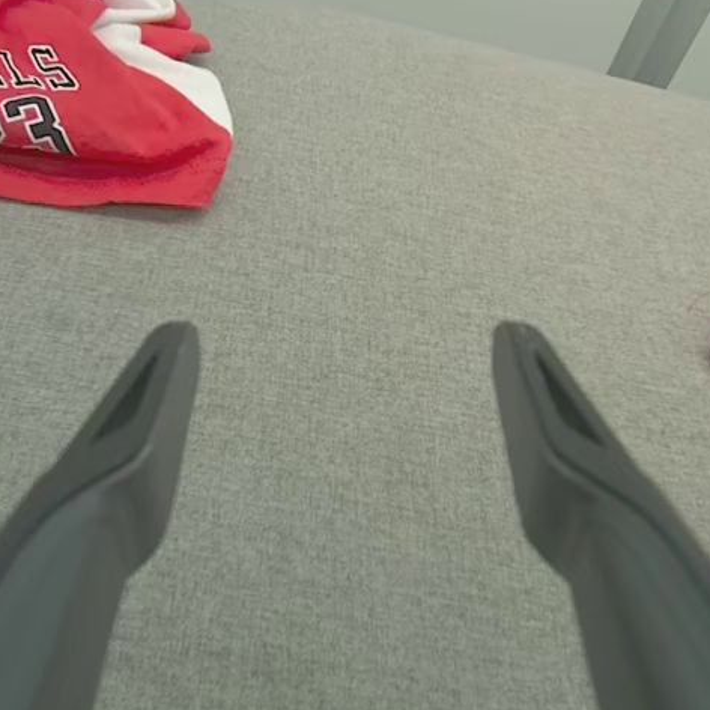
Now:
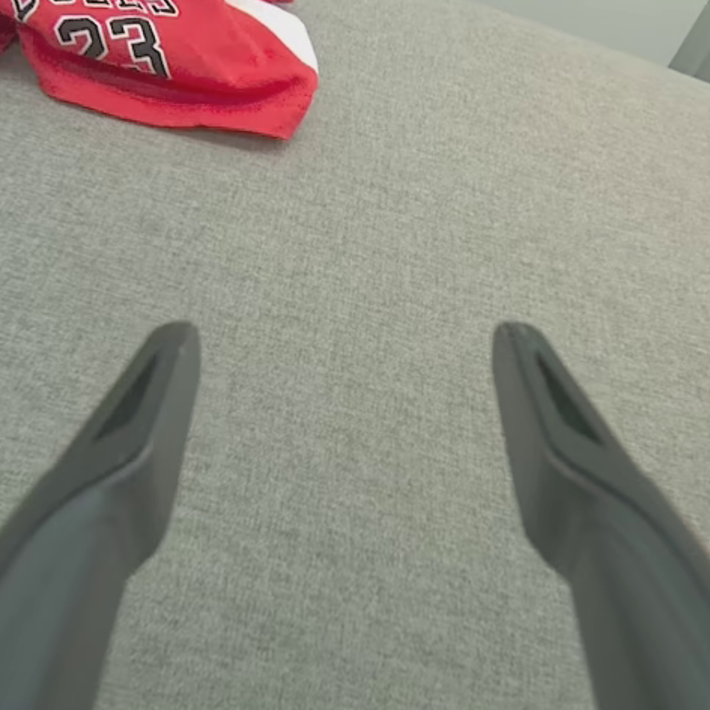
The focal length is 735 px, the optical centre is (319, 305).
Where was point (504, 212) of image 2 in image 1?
[438, 260]
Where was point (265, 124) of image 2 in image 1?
[179, 194]
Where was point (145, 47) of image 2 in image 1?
[44, 127]
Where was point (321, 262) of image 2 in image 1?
[245, 339]
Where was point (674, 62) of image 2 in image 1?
[614, 64]
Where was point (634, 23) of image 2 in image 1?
[572, 24]
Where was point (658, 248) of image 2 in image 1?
[600, 280]
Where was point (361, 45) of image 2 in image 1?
[283, 91]
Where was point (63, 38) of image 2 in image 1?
out of view
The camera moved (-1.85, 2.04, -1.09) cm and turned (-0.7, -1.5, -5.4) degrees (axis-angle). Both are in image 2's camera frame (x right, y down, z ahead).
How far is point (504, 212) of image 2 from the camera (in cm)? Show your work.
In image 1: (438, 260)
Lens distortion: small
With the camera's turn undone = (438, 260) rotated by (0.7, 1.5, 5.4) degrees = (462, 263)
Shift in y = 263 − 212 = 51 px
Pixels from centre = 263 − 305 = -42 px
Depth = (focal length × move down − pixels from centre × move ahead) ÷ shift = (735 × 2.04 − (-42) × (-1.09)) ÷ 51 = (1499.4 − 45.78) ÷ 51 = 1453.62 ÷ 51 = 28.5 cm
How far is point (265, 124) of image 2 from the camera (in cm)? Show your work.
In image 1: (179, 194)
Lens distortion: small
With the camera's turn undone = (179, 194) rotated by (0.7, 1.5, 5.4) degrees = (210, 174)
Shift in x = 210 − 265 = -55 px
Pixels from centre = 210 − 319 = -109 px
Depth = (focal length × move right − pixels from centre × move ahead) ÷ shift = (735 × (-1.85) − (-109) × (-1.09)) ÷ (-55) = (-1359.75 − 118.81) ÷ (-55) = -1478.56 ÷ (-55) = 26.9 cm
